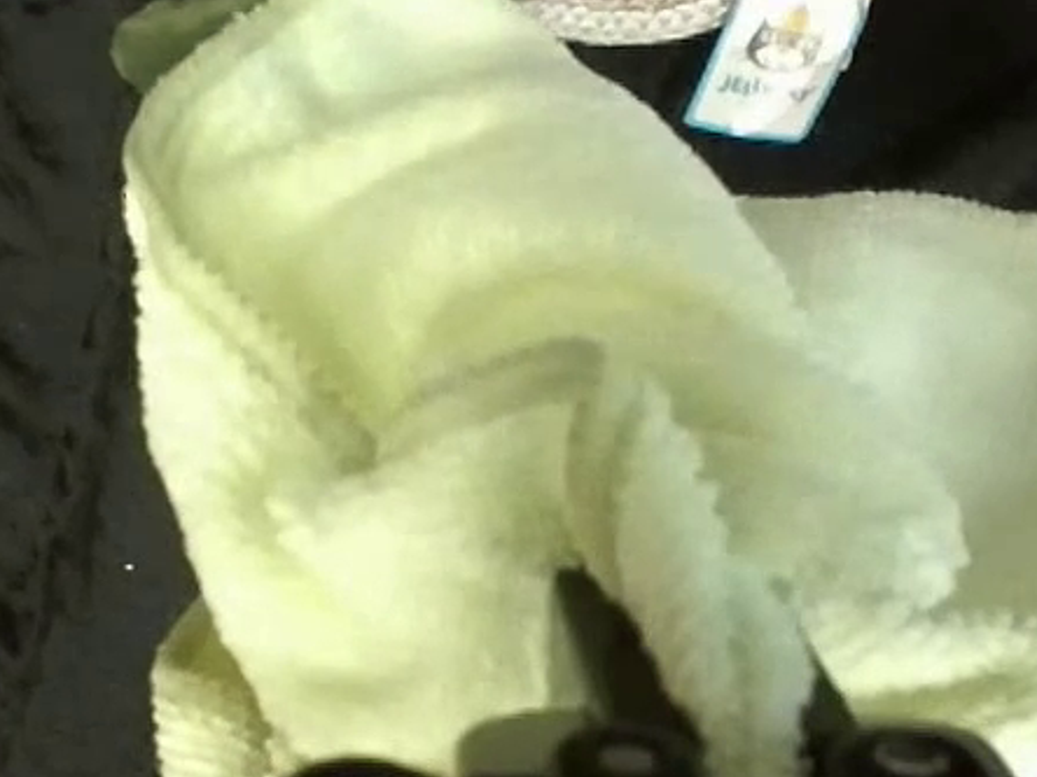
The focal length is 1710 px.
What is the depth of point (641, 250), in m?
0.18
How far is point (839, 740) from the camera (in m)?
0.13
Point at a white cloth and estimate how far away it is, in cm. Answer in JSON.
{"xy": [680, 332], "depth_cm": 17.6}
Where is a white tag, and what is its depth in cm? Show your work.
Pixel: (804, 5)
Endpoints: (723, 25), (837, 74)
Span in pixels = sqrt((837 - 723)**2 + (74 - 25)**2) = 124 px
Physical span ~ 3.1 cm
Distance = focal length * physical span / span in pixels = 1710 * 3.1 / 124 = 42.8 cm
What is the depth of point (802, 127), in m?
0.43
